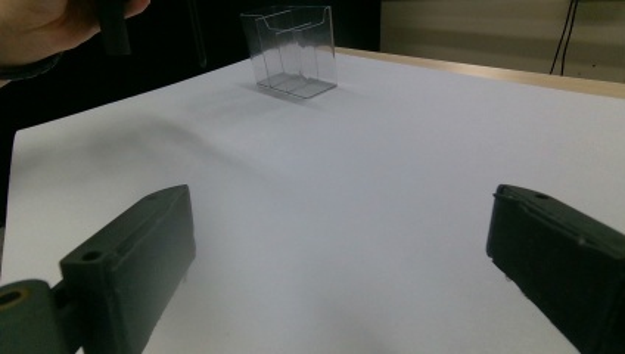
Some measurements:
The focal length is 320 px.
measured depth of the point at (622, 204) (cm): 19.8
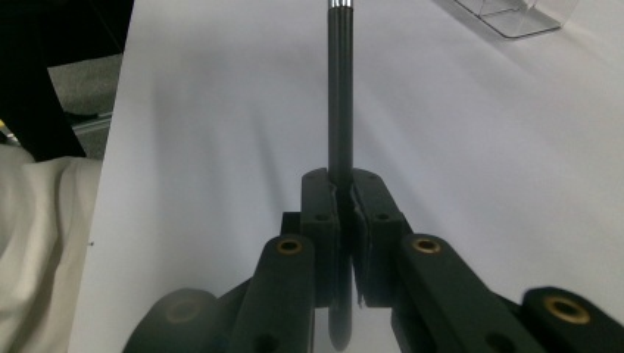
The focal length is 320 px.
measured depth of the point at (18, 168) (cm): 29.1
